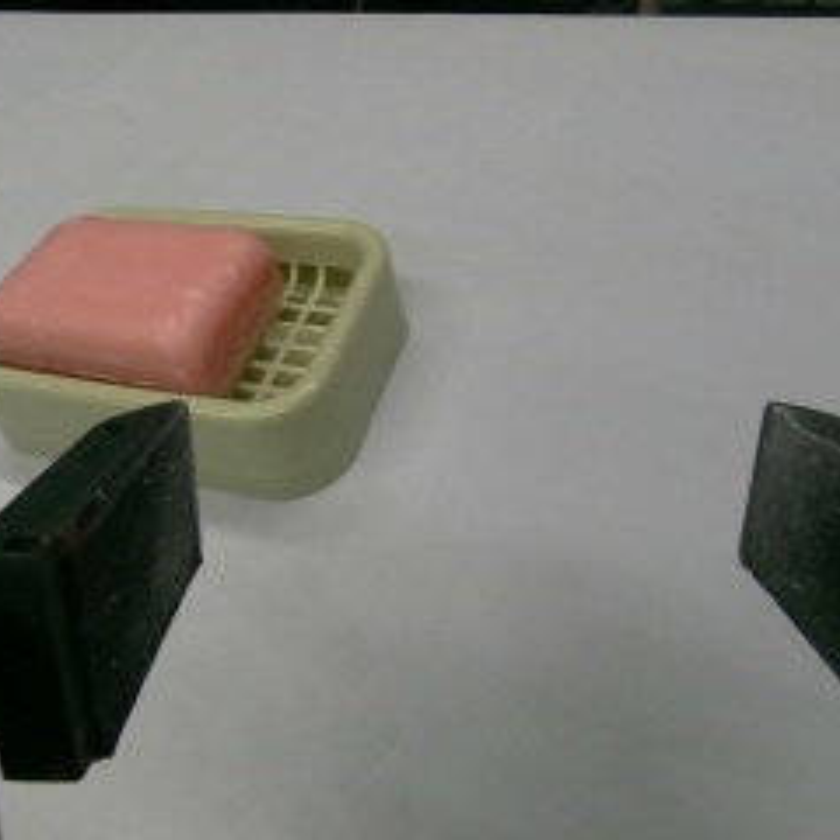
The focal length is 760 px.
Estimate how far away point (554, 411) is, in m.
0.219
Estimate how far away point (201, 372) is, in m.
0.201
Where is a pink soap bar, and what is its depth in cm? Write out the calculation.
Pixel: (138, 302)
Edges: (5, 278), (271, 321)
Span in the image = √((271 - 5)² + (321 - 278)²) = 269 px
True span ≈ 7.8 cm
Distance from the camera = focal length · true span / span in the image = 760 · 7.8 / 269 = 22.0 cm
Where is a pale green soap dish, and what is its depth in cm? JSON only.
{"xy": [278, 432], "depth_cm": 19.3}
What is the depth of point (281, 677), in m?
0.179
